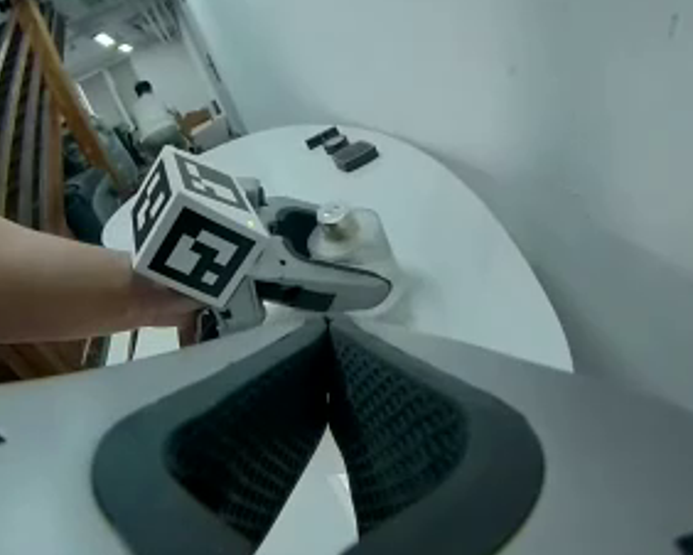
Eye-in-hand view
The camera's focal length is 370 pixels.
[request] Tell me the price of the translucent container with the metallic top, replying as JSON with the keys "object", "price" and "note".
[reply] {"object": "translucent container with a metallic top", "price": null, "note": "The price can't be told from the photo."}
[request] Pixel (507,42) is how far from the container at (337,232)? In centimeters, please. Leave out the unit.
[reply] 24.5
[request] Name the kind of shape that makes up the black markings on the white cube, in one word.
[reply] Squares
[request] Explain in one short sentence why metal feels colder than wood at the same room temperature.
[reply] Metal conducts heat away from your skin faster than wood does.
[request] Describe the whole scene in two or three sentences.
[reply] A white table with a rounded edge stands against a pale wall, and a dark gripper's textured fingers fill the foreground. A bare arm reaches in from the left with a second gripper carrying a white cube with black markings, next to a translucent container with a metallic top. Small dark objects lie farther back on the table, and a person in a light top is visible in the room behind.
